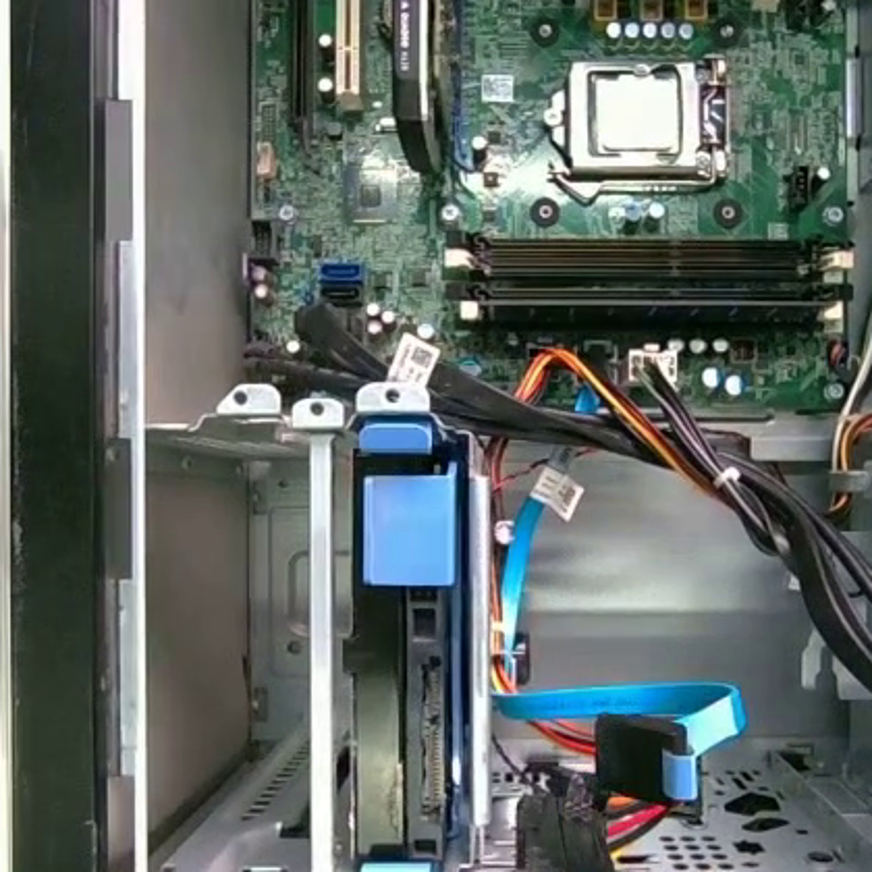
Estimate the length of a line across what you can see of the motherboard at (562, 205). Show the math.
Physical span ≈ 24.4 cm
Endpoints: (252, 205), (846, 205)
Span in pixels = 846 - 252 = 594 px
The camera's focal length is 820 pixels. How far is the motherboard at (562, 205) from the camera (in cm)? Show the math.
Distance from the camera = focal length · physical span / span in pixels = 820 · 24.4 / 594 = 33.7 cm
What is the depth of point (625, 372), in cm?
31.9
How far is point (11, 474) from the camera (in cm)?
17.8
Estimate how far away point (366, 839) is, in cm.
19.8
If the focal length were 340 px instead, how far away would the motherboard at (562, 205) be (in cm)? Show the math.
Distance from the camera = focal length · physical span / span in pixels = 340 · 24.4 / 594 = 14.0 cm
